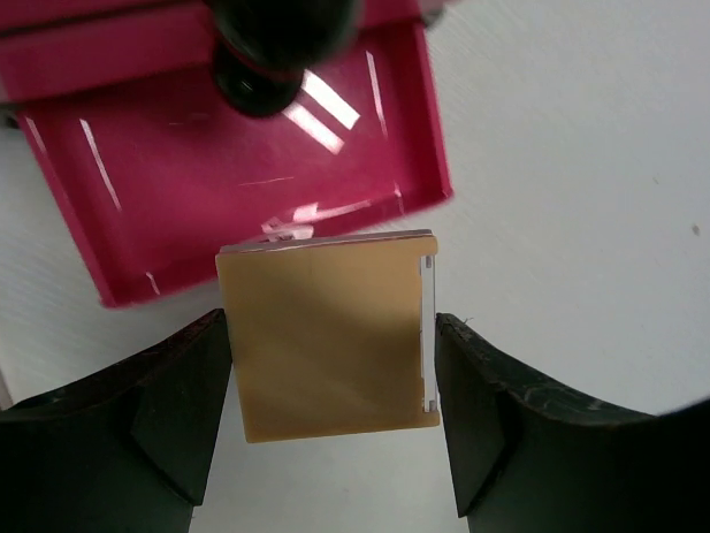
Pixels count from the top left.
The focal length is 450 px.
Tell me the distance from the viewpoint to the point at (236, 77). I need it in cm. About 13.8 centimetres.
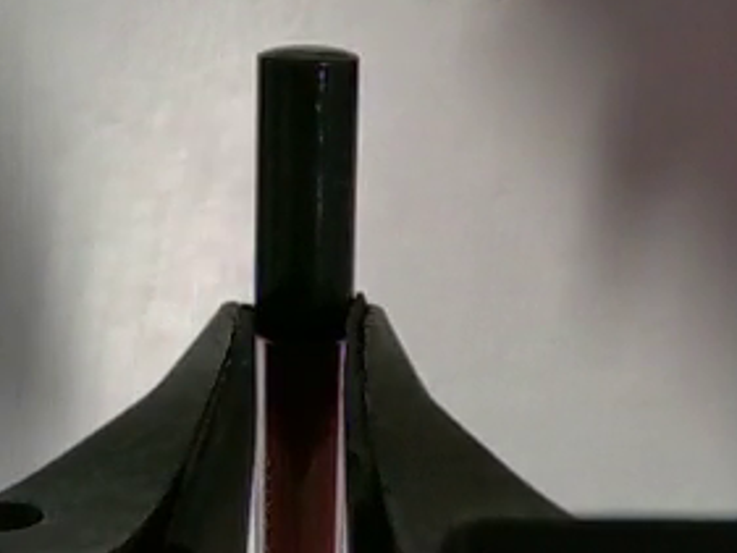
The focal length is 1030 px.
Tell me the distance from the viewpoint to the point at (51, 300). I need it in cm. About 24.9 centimetres.
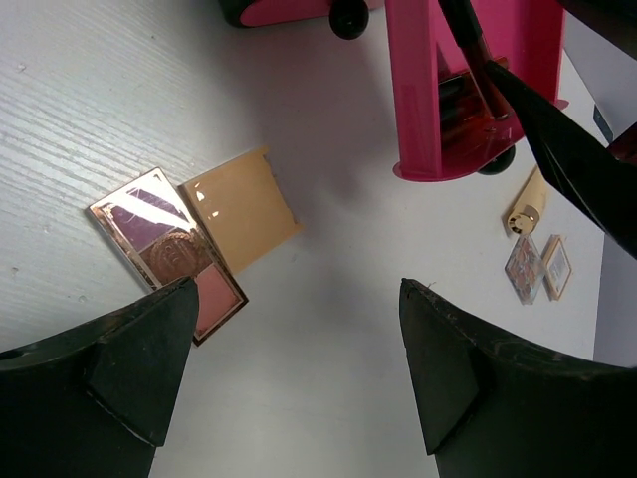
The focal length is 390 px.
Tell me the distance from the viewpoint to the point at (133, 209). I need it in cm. About 22.6 centimetres.
